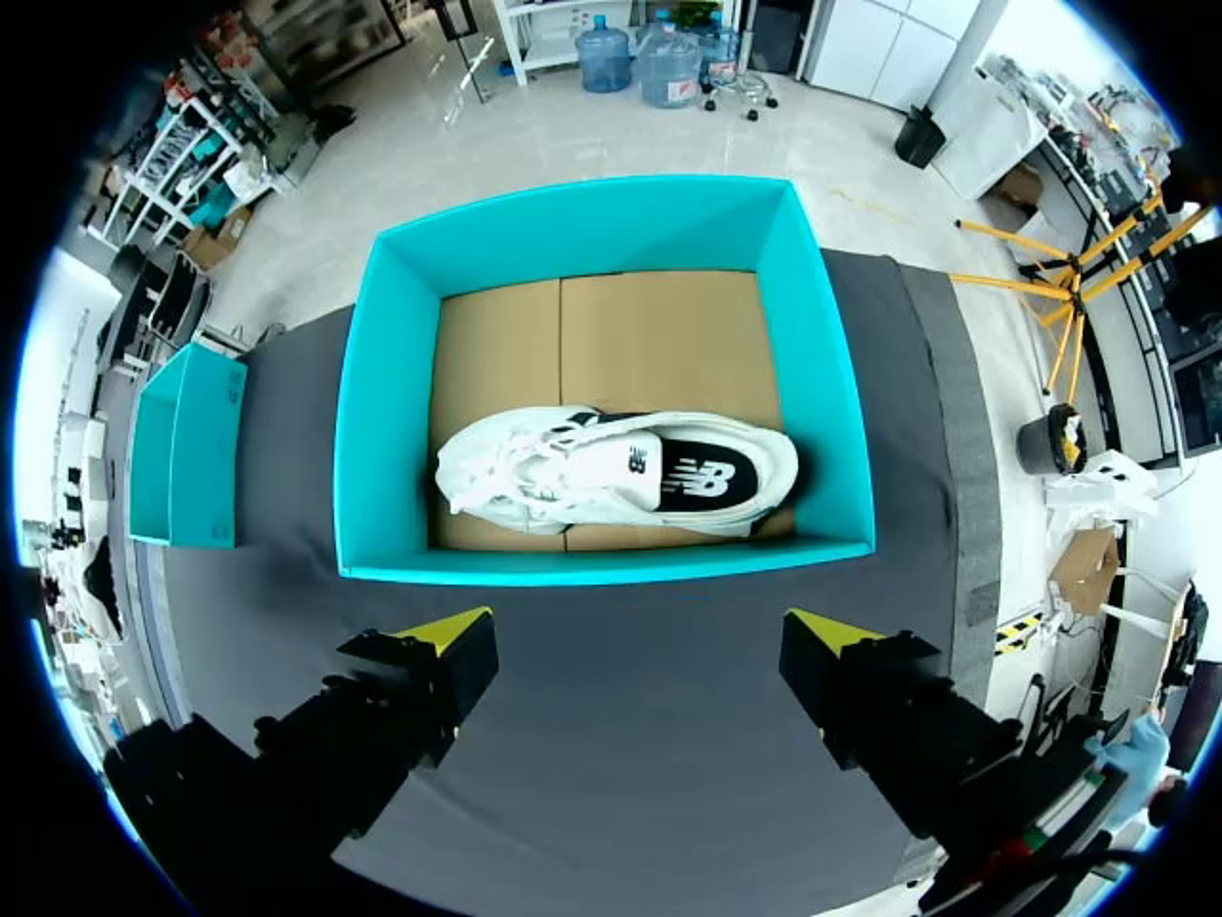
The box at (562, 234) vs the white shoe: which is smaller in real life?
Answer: The white shoe
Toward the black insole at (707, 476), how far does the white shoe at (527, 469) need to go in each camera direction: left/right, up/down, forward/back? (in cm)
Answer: 13.4 centimetres right, 0.6 centimetres down and 3.1 centimetres forward
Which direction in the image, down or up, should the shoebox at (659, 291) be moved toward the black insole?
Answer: Down
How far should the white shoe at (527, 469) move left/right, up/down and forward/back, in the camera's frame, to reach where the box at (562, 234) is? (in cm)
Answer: 1.0 centimetres right, 21.3 centimetres up and 3.1 centimetres forward
